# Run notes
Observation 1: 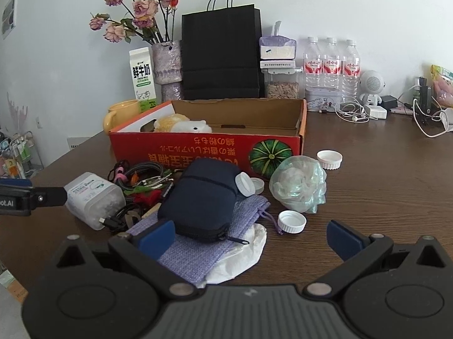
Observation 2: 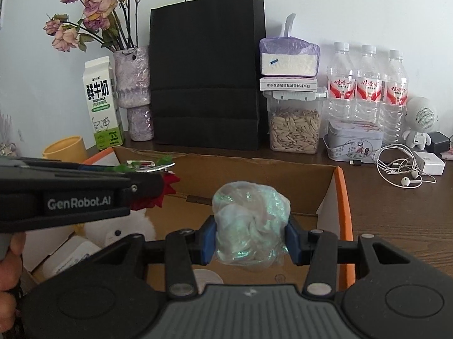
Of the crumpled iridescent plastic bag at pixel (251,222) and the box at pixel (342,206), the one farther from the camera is the box.
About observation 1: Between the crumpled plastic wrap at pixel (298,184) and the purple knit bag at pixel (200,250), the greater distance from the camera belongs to the crumpled plastic wrap.
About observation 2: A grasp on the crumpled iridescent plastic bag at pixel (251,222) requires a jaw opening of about 3.9 centimeters.
